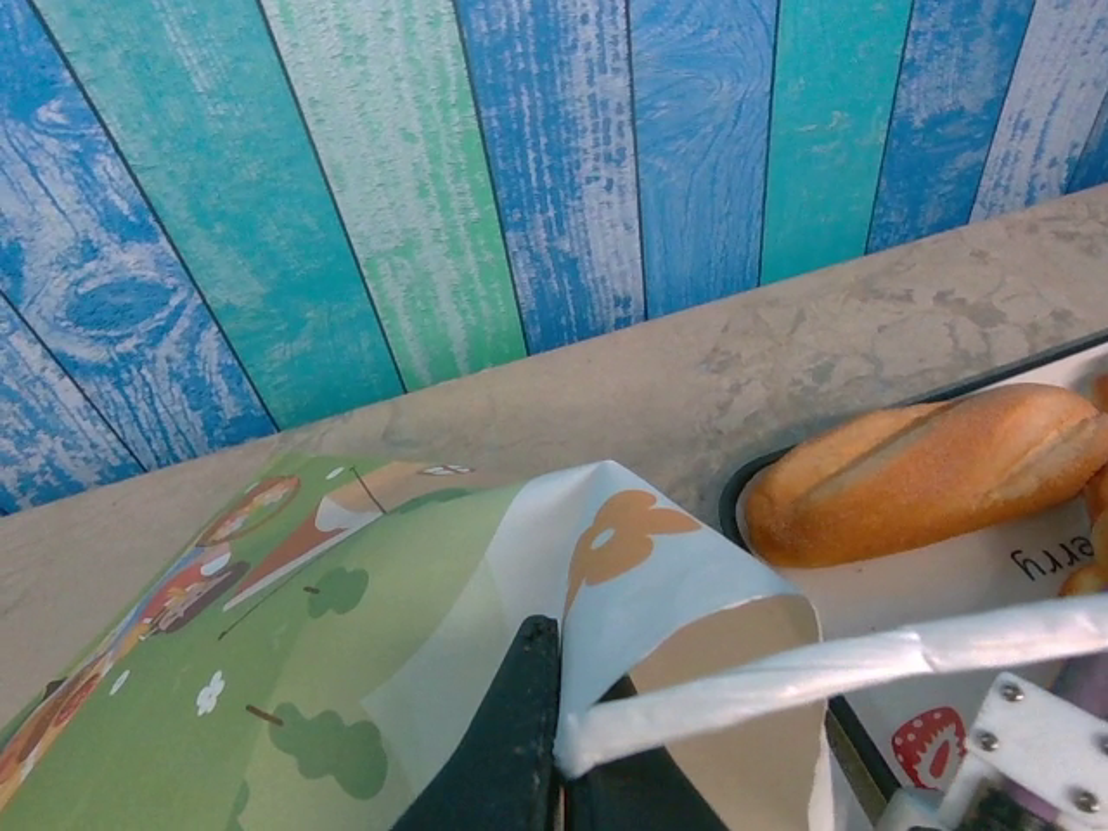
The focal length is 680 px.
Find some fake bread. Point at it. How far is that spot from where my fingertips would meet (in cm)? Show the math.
Where the fingertips would meet: at (561, 650), depth ≈ 9.5 cm
Fake bread: at (921, 475), depth ≈ 30.9 cm
Forward = object depth − fingertip depth = 30.9 − 9.5 = 21.4 cm
Right of the fingertips ≈ 16.7 cm
Down from the fingertips ≈ -0.6 cm
Total distance = √(forward² + right² + down²) = √(21.4² + 16.7² + (-0.6)²) = 27.2 cm
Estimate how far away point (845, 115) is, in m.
0.458
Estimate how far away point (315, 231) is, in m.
0.406
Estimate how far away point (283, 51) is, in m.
0.343
